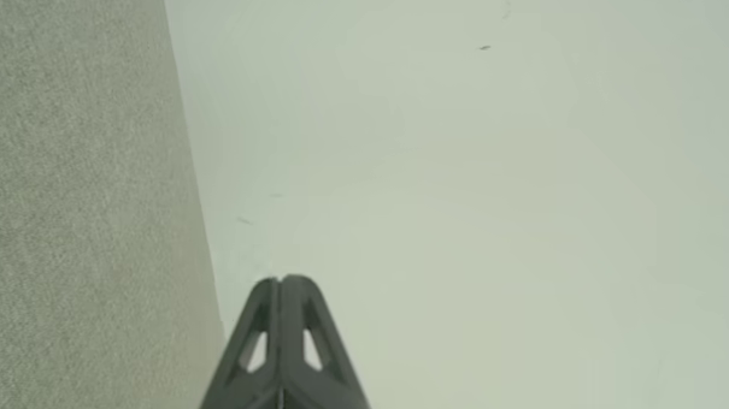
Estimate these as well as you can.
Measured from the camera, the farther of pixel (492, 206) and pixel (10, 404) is pixel (492, 206).
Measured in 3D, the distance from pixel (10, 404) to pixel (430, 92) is 46 centimeters.
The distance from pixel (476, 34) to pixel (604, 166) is 17 centimeters.
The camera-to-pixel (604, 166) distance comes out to 59 centimeters.
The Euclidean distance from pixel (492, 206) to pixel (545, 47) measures 15 centimeters.
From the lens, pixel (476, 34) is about 57 centimeters away.
